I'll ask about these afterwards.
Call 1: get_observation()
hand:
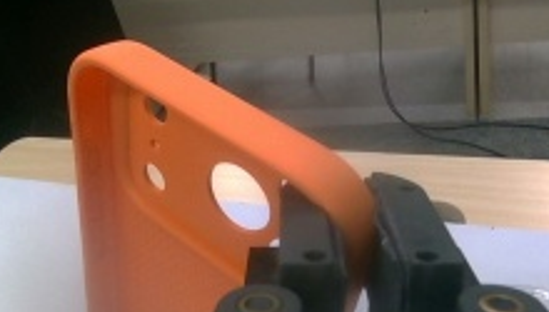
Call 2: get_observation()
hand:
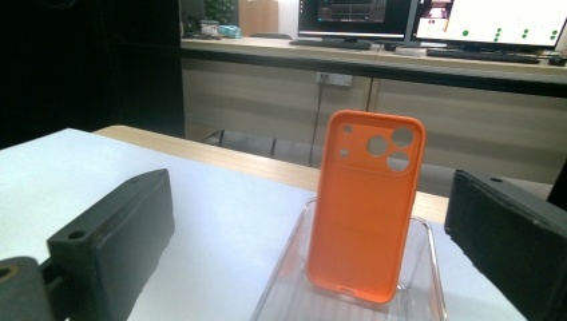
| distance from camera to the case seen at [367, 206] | 23.9 cm |
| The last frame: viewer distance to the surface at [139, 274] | 7.3 cm |
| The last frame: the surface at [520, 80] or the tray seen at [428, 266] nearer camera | the tray seen at [428, 266] |
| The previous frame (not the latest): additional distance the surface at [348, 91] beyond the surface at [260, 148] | 183.8 cm |
